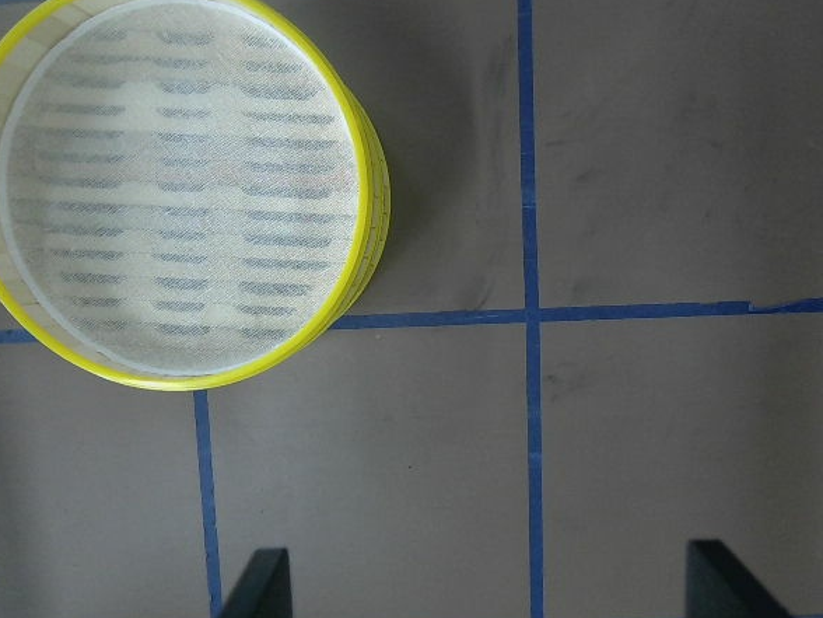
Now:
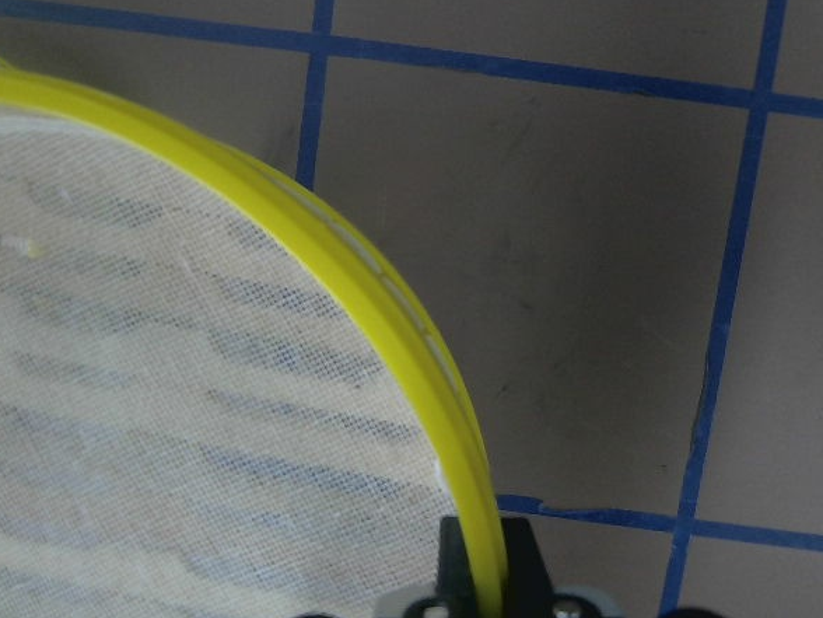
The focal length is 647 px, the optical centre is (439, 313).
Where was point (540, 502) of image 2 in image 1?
[750, 303]
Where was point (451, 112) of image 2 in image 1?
[634, 1]
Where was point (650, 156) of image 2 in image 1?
[794, 9]
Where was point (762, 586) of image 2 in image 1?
out of view
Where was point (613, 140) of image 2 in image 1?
[764, 1]
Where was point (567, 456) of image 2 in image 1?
[765, 261]
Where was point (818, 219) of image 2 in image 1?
out of view
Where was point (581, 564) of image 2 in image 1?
[789, 349]
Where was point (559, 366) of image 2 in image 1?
[748, 189]
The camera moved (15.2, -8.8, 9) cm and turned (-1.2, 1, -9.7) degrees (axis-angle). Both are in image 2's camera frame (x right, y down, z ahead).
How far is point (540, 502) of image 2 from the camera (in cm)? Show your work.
Same point in image 1: (750, 303)
Lens distortion: small
Corrected for the turn = (750, 303) rotated by (1.2, -1, 9.7) degrees = (735, 341)
Parallax in x = 735 − 540 = 195 px
Pixels from centre = 735 − 439 = 296 px
Depth = (focal length × move right − pixels from centre × move ahead) / parallax = (647 × 15.2 − 296 × 9) / 195 = (9834.4 − 2664) / 195 = 7170.4 / 195 = 36.8 cm
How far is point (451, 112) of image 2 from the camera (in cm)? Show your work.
Same point in image 1: (634, 1)
Lens distortion: small
Corrected for the turn = (634, 1) rotated by (1.2, -1, 9.7) degrees = (675, 23)
Parallax in x = 675 − 451 = 224 px
Pixels from centre = 675 − 439 = 236 px
Depth = (focal length × move right − pixels from centre × move ahead) / parallax = (647 × 15.2 − 236 × 9) / 224 = (9834.4 − 2124) / 224 = 7710.4 / 224 = 34.4 cm
